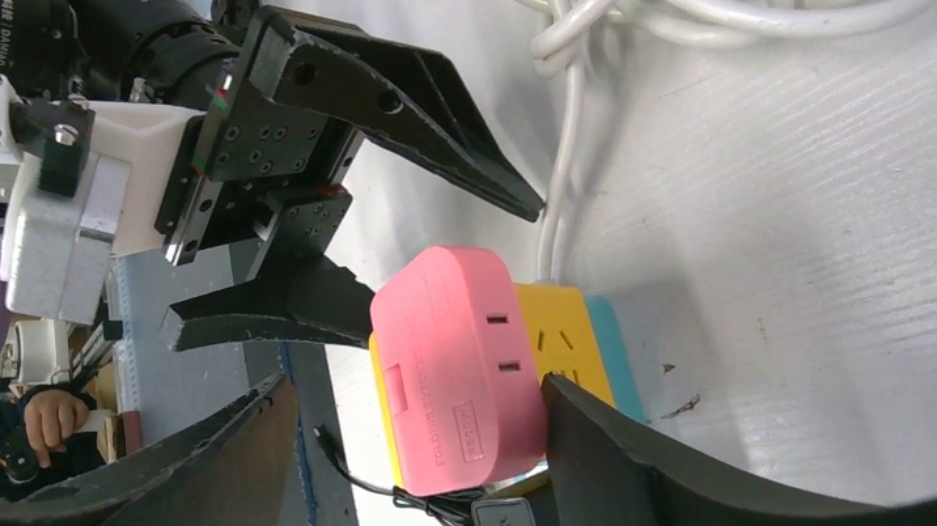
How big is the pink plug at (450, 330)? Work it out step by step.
Actual span ≈ 6.3 cm
Edge pixels: (434, 245), (481, 486)
Apparent span = sqrt((481 - 434)^2 + (486 - 245)^2) = 246 px
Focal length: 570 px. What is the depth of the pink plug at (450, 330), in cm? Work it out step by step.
Depth = focal length * actual span / apparent span = 570 * 6.3 / 246 = 14.6 cm
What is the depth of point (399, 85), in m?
0.219
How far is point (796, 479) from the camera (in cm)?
18.6
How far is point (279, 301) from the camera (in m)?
0.257
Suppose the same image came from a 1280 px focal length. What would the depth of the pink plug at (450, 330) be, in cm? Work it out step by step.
Depth = focal length * actual span / apparent span = 1280 * 6.3 / 246 = 32.8 cm
